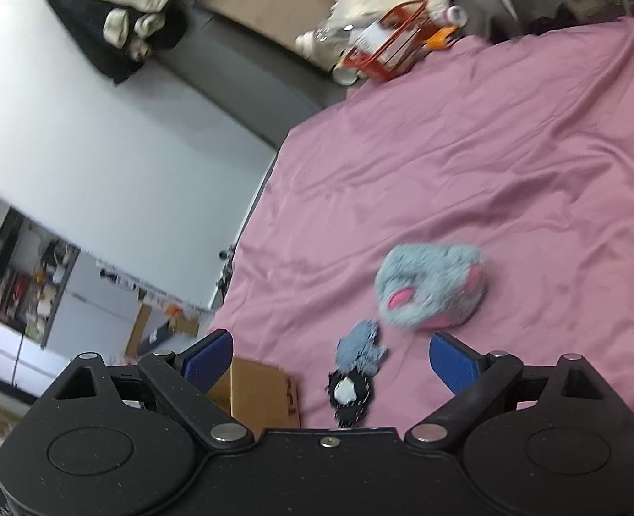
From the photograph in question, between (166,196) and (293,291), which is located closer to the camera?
(293,291)

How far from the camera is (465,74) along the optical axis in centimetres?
41.6

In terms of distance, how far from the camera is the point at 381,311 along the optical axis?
294mm

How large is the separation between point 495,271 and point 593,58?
30.7 cm

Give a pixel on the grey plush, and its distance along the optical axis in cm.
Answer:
(430, 288), 25.8 cm

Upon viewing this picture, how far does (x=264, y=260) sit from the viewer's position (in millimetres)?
595

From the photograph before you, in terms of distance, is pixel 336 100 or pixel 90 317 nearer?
pixel 336 100

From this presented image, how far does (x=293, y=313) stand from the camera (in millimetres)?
468

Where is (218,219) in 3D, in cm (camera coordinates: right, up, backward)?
(-48.3, 18.7, -162.7)

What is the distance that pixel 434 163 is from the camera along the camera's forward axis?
0.396m

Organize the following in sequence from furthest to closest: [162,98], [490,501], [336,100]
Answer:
[162,98]
[336,100]
[490,501]

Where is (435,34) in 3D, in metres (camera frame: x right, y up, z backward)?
(0.222, 0.425, -0.520)

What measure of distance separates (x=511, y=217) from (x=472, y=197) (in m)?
0.045

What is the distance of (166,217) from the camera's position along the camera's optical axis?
1458 millimetres

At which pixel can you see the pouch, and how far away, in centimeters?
(348, 391), 32.7 centimeters

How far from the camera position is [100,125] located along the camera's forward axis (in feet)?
3.956

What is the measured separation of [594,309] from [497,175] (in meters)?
0.160

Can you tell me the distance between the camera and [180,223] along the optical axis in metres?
1.502

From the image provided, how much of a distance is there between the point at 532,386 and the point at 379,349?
0.259 meters

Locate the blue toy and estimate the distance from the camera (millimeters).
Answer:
(361,348), 343 millimeters
